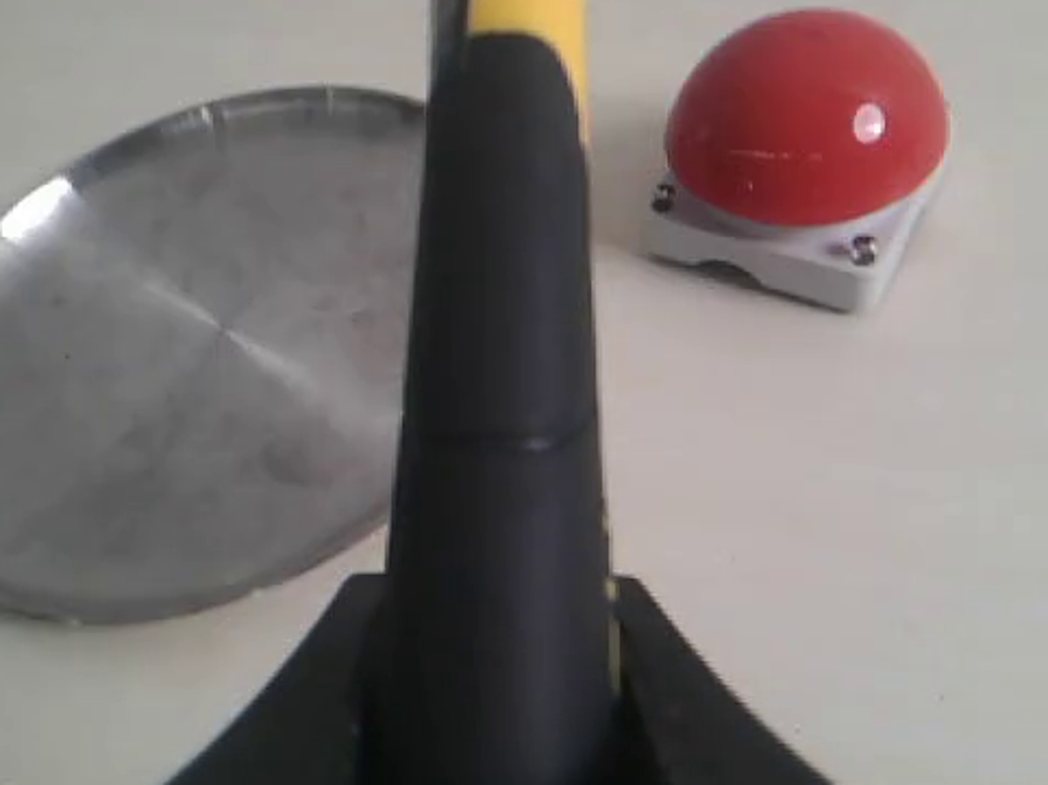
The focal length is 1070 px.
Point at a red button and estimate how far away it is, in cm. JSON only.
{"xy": [807, 122], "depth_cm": 33.3}
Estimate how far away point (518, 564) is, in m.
0.081
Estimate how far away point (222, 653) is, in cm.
34.0
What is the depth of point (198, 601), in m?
0.345
